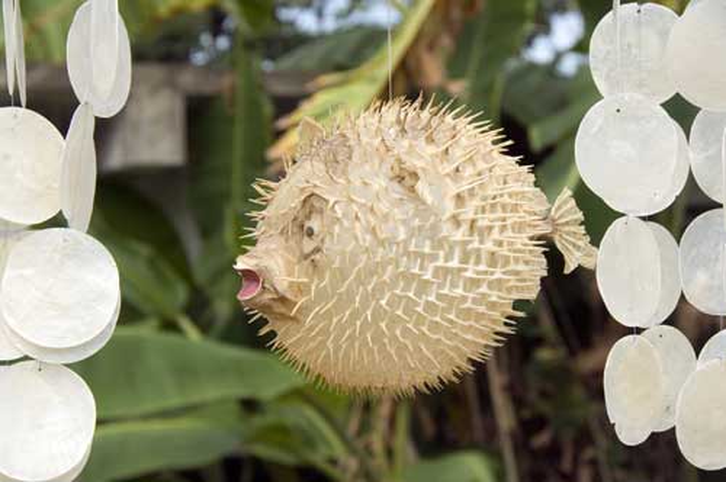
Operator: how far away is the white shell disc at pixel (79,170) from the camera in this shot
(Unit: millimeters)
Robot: 991 mm
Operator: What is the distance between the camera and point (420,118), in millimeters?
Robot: 1012 mm
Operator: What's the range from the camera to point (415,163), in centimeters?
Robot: 99 cm
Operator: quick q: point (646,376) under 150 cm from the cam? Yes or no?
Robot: yes
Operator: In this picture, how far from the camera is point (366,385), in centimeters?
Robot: 100 cm
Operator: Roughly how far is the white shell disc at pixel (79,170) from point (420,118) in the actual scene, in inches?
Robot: 7 in
